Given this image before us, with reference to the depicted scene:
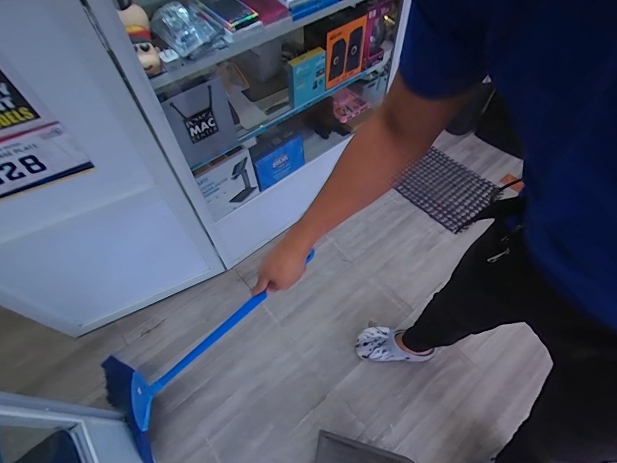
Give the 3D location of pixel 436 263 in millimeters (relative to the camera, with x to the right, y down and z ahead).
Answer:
(536, 132, 1351)

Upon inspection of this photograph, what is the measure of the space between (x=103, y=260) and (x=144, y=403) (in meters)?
0.430

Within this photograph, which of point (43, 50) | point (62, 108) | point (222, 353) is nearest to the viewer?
point (43, 50)

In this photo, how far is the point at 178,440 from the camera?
989mm

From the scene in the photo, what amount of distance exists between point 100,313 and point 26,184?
23.06 inches

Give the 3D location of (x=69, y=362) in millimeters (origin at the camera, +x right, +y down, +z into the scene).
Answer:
(-805, 441, 1086)

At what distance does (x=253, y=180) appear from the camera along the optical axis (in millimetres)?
1117

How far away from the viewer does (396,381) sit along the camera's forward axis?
110.2 centimetres

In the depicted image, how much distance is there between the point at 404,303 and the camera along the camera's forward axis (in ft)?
4.122

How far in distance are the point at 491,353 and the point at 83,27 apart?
1406 millimetres

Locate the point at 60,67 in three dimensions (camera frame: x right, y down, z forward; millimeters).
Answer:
(-425, -280, 552)

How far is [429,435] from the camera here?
101.2 cm

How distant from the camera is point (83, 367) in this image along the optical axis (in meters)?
1.084

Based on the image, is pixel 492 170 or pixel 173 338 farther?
pixel 492 170

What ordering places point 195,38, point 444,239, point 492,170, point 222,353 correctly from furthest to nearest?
point 492,170 > point 444,239 > point 222,353 > point 195,38

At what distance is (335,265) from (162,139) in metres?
0.800

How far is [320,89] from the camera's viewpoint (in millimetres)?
1050

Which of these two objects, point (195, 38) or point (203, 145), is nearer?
point (195, 38)

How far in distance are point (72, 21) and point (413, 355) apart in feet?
4.001

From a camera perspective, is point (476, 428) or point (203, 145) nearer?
point (203, 145)

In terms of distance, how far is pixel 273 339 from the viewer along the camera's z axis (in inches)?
46.25

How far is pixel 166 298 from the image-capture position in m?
1.237

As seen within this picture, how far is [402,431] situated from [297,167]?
957 mm
